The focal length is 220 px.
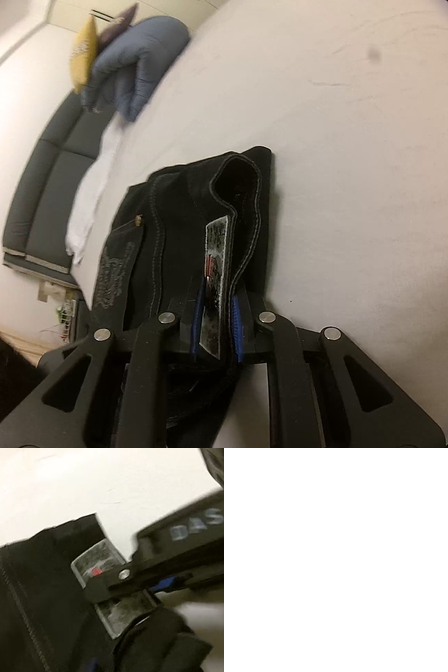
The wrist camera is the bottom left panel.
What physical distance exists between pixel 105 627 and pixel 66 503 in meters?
0.21

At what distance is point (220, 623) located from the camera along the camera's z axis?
14.5 cm

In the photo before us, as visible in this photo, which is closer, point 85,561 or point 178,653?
point 178,653

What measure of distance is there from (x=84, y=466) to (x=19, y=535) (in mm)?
221

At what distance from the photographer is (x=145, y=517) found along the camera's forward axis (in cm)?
25.4

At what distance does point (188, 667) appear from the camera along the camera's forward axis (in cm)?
8.5

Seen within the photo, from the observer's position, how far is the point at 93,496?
31.0cm

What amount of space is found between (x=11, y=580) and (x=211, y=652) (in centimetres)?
16.9

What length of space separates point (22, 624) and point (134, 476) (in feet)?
0.95

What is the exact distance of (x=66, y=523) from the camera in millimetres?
216

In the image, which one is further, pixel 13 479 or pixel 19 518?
pixel 13 479

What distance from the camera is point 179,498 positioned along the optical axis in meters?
0.28

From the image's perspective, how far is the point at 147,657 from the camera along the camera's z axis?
9.9 centimetres

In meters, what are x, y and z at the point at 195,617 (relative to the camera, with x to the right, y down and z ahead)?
(0.062, 0.041, 0.151)

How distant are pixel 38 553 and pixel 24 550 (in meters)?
0.02

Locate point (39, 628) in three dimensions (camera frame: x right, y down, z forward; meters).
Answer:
(-0.052, 0.046, 0.146)

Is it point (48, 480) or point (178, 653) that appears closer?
point (178, 653)

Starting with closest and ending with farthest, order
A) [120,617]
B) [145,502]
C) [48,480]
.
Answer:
[120,617] < [145,502] < [48,480]

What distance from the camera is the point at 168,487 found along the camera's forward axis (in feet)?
1.02

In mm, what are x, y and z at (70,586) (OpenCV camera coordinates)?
(-32, 20, 170)

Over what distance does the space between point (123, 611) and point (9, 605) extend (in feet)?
0.31

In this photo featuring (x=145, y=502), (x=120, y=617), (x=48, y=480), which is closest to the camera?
(x=120, y=617)

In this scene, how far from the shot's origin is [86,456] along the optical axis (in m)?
0.47
